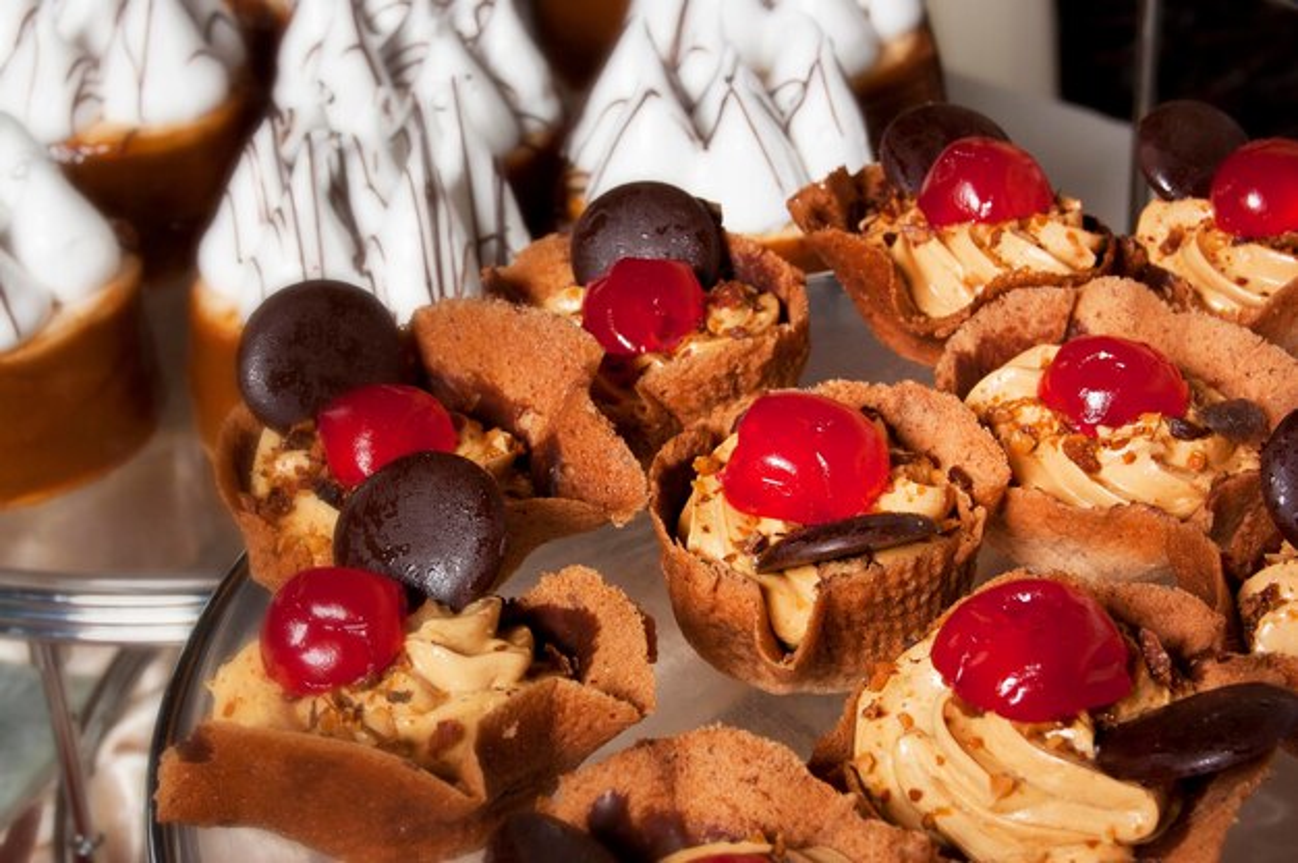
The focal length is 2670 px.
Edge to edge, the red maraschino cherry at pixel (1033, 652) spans 2 cm.
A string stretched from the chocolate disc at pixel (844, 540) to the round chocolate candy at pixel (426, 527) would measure 5 cm.
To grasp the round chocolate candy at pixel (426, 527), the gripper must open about 2 cm.
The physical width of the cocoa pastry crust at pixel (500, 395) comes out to 5 cm.
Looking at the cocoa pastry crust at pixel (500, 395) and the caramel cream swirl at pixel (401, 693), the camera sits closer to the caramel cream swirl.
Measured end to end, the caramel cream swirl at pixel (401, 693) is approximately 4 cm.
